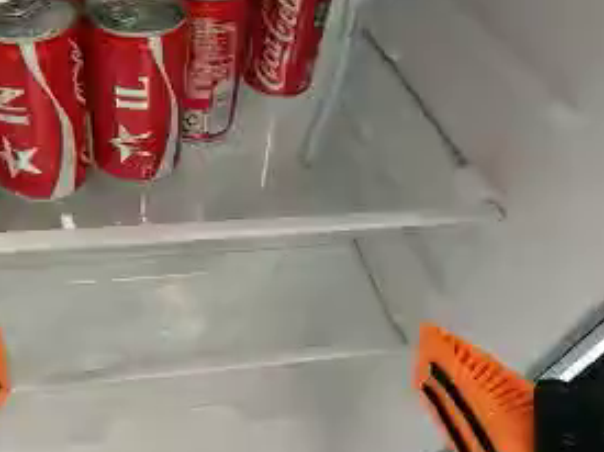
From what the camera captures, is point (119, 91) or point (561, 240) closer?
point (119, 91)

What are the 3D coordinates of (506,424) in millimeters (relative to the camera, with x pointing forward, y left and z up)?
(139, -49, -49)

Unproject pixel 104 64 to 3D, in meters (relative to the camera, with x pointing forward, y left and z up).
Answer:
(0.261, 0.103, 0.084)

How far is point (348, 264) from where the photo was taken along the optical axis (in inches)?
22.09

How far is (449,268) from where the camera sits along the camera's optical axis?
426 mm

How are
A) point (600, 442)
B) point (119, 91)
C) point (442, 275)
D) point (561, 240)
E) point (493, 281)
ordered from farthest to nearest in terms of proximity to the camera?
point (442, 275) → point (493, 281) → point (561, 240) → point (119, 91) → point (600, 442)

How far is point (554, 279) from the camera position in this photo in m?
0.336

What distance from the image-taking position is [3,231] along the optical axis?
289 millimetres

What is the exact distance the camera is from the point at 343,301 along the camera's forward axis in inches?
20.76

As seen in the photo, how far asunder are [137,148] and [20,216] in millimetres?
82

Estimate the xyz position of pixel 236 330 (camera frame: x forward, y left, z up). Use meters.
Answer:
(0.496, 0.063, -0.100)

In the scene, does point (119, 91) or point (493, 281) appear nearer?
point (119, 91)

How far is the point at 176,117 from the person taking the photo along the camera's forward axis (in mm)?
299

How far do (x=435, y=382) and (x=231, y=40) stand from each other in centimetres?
23.0

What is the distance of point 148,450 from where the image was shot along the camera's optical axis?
0.550 metres

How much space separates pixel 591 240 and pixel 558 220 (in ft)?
0.075

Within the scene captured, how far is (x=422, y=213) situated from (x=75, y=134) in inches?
8.79

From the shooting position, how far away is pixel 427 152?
43.5 cm

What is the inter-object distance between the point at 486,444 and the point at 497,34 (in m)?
0.292

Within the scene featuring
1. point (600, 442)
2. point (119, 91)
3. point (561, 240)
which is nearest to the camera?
point (600, 442)

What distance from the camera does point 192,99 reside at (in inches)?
13.09

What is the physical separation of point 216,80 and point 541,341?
258 millimetres
